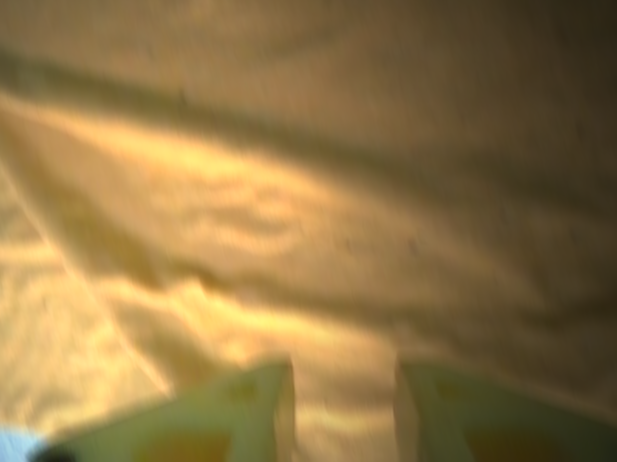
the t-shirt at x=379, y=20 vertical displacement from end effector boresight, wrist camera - up by 0.03 m
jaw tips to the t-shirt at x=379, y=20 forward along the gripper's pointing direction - 0.11 m
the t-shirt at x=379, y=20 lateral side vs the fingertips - right
